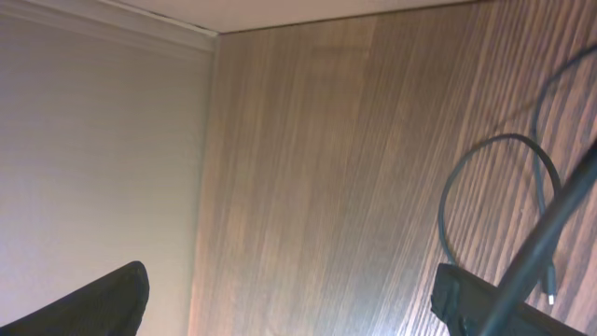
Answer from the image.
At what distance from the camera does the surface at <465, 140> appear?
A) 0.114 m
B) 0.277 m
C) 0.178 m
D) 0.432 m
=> B
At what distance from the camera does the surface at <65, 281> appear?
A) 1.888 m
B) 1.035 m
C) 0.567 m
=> C
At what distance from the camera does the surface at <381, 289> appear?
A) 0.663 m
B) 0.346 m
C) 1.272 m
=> B
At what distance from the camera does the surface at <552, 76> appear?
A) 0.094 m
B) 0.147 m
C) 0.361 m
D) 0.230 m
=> D
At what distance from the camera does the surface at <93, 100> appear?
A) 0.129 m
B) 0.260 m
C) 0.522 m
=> C
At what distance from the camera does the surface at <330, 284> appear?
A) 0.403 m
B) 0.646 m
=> A
